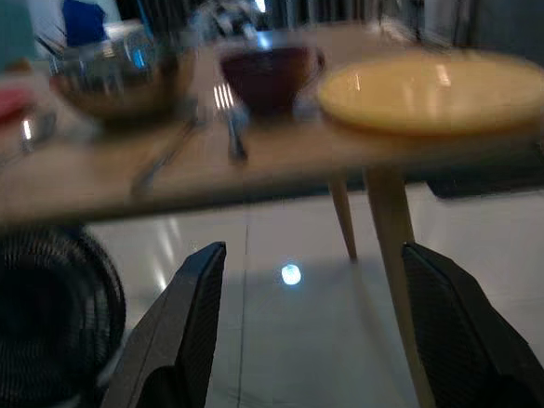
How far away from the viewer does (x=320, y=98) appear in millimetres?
392

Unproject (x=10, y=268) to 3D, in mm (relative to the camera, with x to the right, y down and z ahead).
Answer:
(-395, 97, 568)

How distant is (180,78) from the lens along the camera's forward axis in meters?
0.426

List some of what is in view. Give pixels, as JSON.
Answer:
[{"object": "yellow plate", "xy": [435, 90]}]

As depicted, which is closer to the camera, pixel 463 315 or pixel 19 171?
pixel 463 315

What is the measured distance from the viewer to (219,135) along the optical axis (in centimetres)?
37.3

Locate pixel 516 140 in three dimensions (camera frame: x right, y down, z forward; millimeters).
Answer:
(199, -52, 305)

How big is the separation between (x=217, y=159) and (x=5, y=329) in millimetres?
494

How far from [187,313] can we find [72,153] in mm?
386

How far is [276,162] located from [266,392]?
76.4 cm

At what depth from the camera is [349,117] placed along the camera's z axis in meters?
0.343

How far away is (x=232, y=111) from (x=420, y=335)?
14.85 inches

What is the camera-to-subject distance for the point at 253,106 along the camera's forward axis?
39.5 cm

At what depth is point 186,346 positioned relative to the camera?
65 millimetres

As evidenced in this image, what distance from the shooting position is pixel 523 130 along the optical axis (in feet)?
0.994

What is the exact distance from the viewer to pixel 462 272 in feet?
0.283

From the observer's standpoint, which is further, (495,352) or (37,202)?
(37,202)

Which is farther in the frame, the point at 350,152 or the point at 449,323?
the point at 350,152
